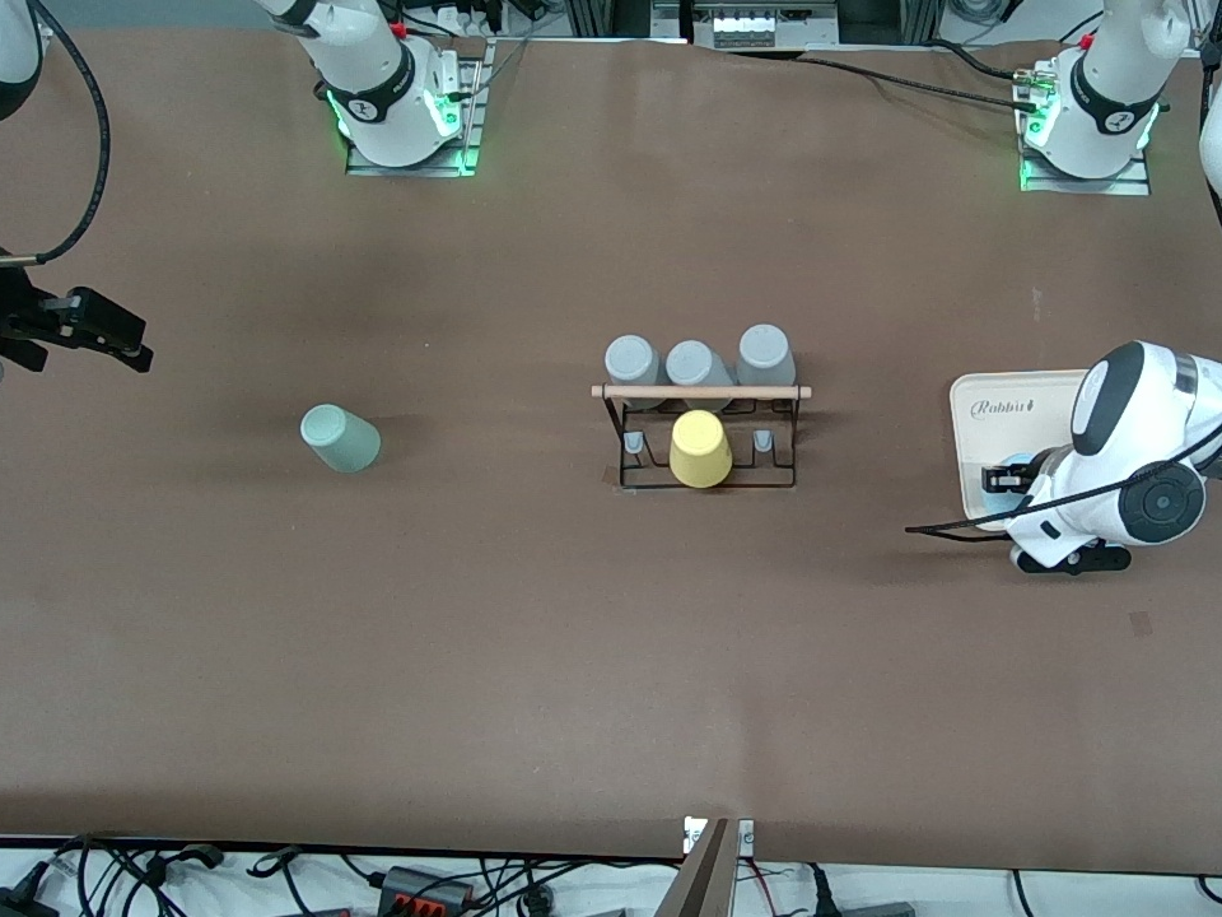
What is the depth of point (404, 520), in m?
1.09
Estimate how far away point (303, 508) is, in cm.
109.9
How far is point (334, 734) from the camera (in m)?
1.00
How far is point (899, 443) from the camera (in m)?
1.12
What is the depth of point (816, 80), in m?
1.31
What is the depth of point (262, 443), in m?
1.13
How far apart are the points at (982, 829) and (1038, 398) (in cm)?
56.0
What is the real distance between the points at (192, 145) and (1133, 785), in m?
1.60
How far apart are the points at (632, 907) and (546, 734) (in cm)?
21.8
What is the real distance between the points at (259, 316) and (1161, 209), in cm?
133.4
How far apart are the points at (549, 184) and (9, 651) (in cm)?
93.7
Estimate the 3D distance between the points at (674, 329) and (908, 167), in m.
0.45
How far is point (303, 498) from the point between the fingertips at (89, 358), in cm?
40.4
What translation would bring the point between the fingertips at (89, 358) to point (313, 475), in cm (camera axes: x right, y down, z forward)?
-0.3, 11.0, 39.1
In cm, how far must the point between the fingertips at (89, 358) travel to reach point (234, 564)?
42.2
